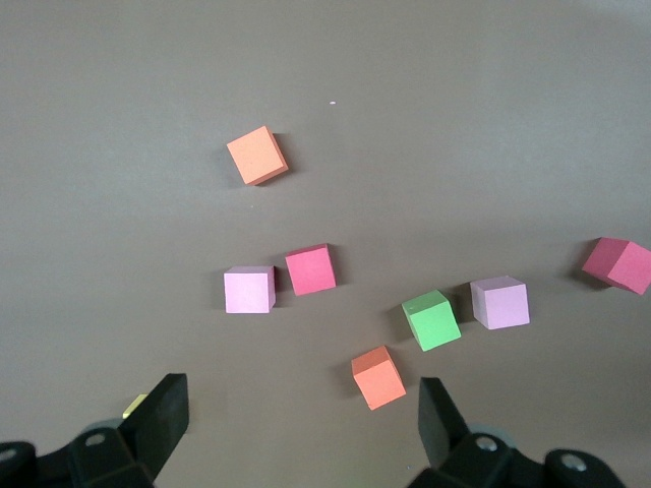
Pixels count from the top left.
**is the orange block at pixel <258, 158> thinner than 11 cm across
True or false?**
true

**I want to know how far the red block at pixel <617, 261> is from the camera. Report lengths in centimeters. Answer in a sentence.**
It's 55.8 cm away.

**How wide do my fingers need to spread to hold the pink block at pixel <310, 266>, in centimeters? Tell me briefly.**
Somewhere near 5.9 cm.

